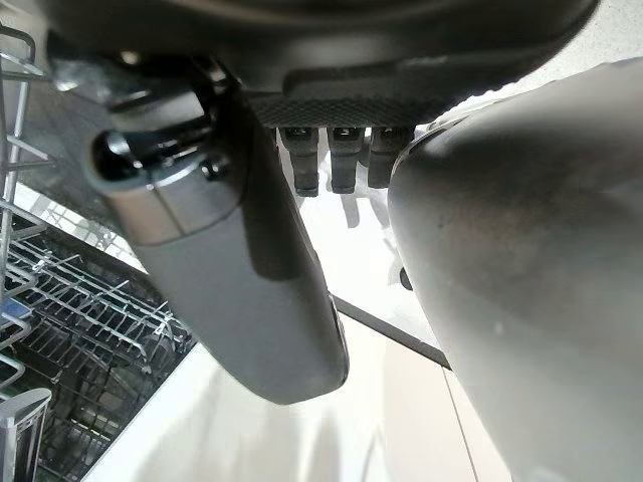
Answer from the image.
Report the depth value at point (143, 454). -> 0.301 meters.
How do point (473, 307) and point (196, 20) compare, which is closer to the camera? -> Point (196, 20).
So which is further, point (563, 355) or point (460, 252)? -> Point (460, 252).
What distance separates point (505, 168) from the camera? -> 0.075 meters.
